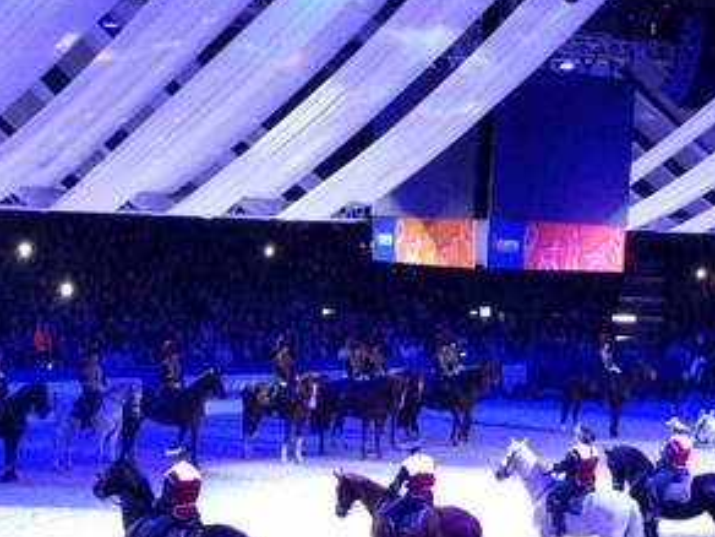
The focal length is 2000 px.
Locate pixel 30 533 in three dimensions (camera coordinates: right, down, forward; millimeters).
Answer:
(-3663, 2964, 22204)

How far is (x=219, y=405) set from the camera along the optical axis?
39521 mm

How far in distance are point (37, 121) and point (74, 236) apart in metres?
12.6

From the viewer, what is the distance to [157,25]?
27848 millimetres

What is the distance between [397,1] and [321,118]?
2918 mm

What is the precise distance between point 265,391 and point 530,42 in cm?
737

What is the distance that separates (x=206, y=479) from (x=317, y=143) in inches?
304

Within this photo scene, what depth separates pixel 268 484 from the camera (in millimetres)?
27544

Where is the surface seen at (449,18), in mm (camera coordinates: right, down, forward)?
(1403, -3841, 31139)

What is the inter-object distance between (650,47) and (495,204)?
25.2 feet

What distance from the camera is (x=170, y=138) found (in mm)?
31065

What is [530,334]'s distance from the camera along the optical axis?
48.7 meters

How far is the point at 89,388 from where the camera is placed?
28.8 m

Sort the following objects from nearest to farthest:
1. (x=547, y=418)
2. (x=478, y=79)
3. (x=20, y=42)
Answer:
(x=20, y=42) → (x=478, y=79) → (x=547, y=418)

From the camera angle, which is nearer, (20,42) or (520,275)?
(20,42)

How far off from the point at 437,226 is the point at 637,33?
848cm

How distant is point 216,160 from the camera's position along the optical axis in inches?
1336

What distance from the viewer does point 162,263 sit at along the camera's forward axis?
43196mm

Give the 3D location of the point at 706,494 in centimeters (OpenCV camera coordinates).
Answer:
(361, 234, 2097)

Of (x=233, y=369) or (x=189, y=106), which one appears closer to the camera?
(x=189, y=106)

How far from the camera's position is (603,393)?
3708cm

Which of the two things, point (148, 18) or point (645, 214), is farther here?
point (645, 214)

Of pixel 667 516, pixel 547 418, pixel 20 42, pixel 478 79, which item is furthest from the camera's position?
pixel 547 418
